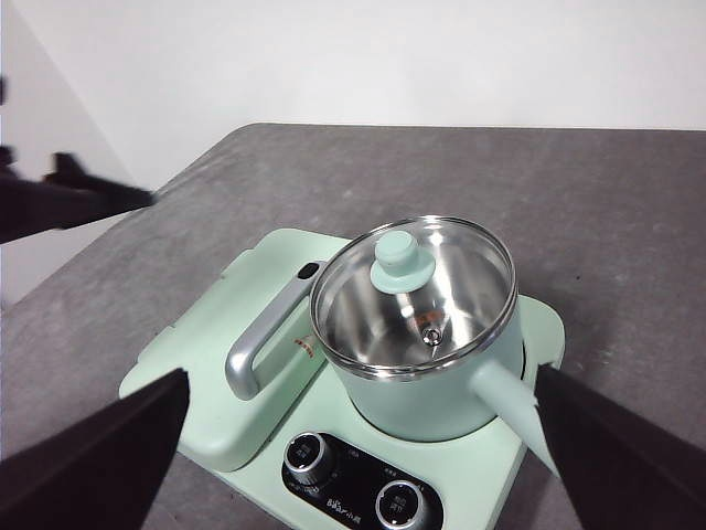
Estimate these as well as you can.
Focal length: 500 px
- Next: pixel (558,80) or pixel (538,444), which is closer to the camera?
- In the comparison between pixel (558,80) and pixel (538,444), the closer to the camera is pixel (538,444).
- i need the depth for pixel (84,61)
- Along the camera's viewing axis, pixel (84,61) is 128.8 cm out.
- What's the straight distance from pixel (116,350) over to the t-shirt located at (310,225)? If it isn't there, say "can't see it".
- can't see it
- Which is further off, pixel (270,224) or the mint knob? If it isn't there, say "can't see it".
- Of pixel (270,224) and the mint knob, the one sitting further away is pixel (270,224).
